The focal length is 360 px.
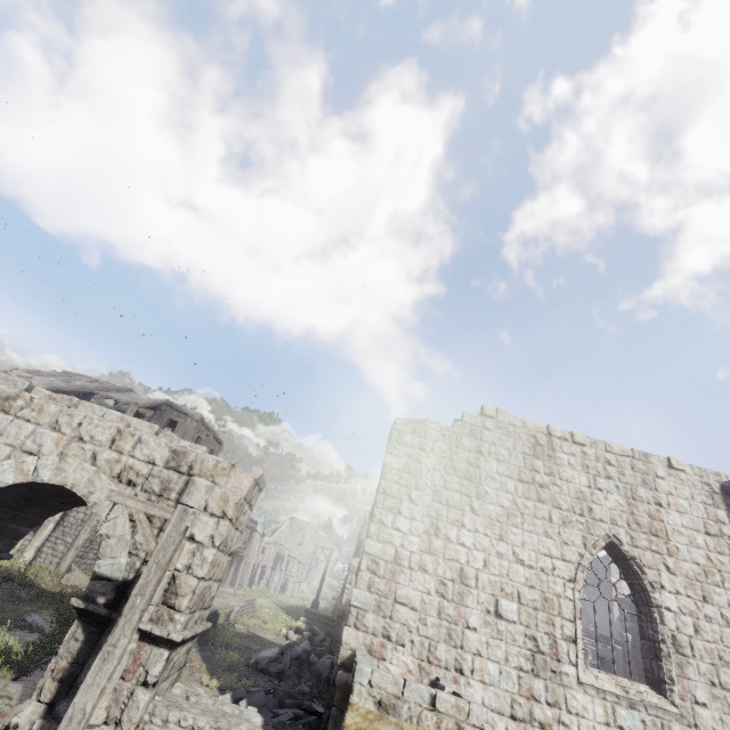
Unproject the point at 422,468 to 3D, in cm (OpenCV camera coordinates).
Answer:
(155, 277, 980)

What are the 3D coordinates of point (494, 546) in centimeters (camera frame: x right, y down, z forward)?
(327, 460, 923)

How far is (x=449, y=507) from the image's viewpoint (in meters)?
9.63

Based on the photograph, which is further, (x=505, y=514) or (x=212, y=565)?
(x=505, y=514)

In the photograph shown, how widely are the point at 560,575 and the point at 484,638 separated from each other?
2.50 m

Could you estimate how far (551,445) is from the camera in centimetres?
1084

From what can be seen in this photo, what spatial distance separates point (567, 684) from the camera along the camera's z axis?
7.91 m

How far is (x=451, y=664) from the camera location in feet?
26.0

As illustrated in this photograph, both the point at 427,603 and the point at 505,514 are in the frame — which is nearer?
the point at 427,603

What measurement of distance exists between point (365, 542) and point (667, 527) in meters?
8.14

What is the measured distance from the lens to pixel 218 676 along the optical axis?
11266 mm

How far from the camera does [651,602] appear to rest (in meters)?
8.85

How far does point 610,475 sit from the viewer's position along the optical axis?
10453 millimetres

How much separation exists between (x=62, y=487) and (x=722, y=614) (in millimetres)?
15978

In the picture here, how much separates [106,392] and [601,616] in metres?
47.3

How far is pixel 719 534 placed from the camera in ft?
32.0

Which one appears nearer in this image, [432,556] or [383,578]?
[383,578]

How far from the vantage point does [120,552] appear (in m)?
7.79

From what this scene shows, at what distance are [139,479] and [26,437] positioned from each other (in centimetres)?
293

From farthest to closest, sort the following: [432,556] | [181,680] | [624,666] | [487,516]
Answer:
[624,666] → [181,680] → [487,516] → [432,556]

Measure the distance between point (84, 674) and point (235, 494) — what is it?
3.86 meters

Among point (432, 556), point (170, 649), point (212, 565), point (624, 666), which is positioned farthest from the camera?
point (624, 666)

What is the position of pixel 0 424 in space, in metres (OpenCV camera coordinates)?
(-8.78, 1.44, 8.80)
